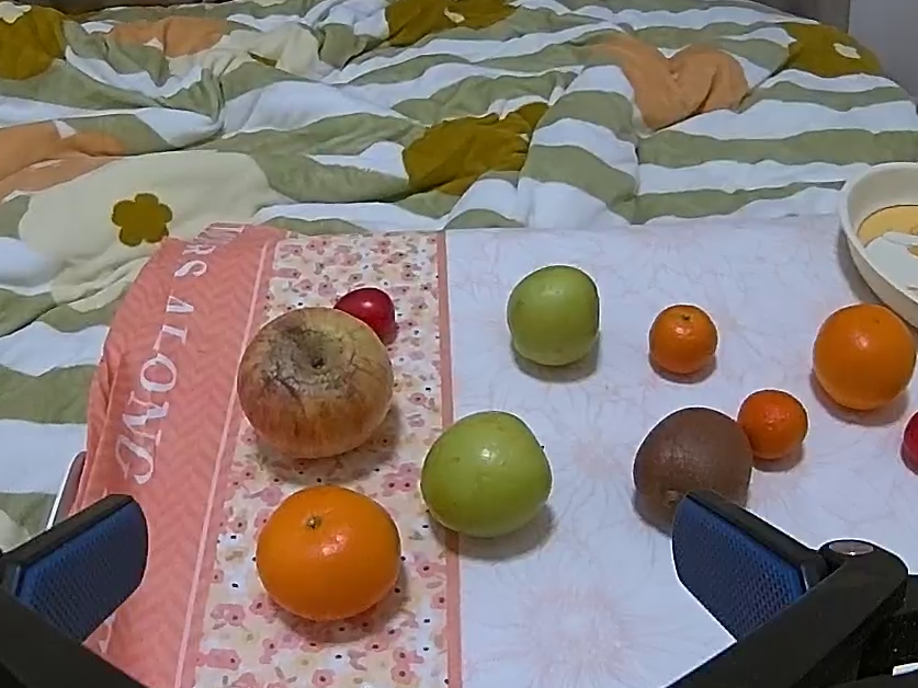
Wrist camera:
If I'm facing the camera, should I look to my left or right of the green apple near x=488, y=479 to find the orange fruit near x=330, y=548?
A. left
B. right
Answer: B
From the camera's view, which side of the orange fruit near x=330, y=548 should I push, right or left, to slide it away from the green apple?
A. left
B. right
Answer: B
